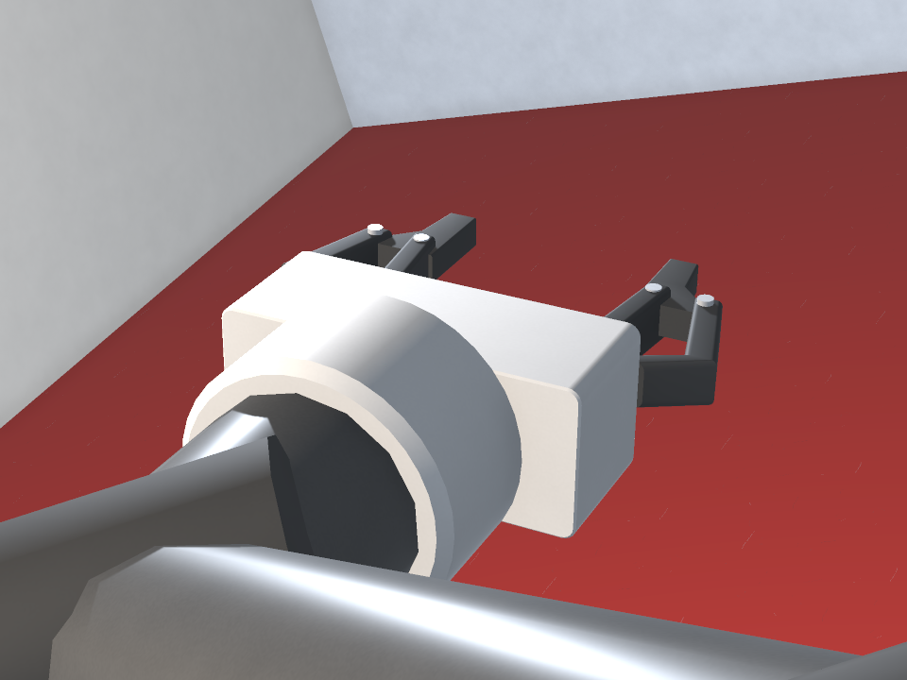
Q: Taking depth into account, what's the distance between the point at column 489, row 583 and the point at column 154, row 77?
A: About 5.1 ft
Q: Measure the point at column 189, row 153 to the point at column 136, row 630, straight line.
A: About 11.1 ft
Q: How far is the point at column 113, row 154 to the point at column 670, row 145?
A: About 3.2 ft
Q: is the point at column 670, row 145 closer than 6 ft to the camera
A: No
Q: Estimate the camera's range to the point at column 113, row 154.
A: About 11.5 ft
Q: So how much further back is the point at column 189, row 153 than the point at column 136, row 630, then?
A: About 10.9 ft
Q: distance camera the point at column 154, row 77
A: About 11.8 ft
